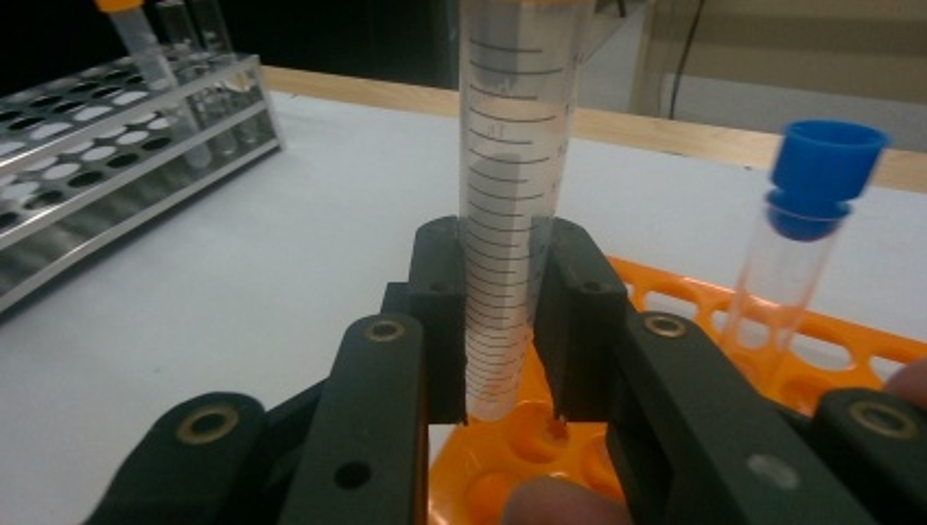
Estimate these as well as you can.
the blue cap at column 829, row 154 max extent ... 2.3 centimetres
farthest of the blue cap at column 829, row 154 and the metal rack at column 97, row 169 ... the metal rack
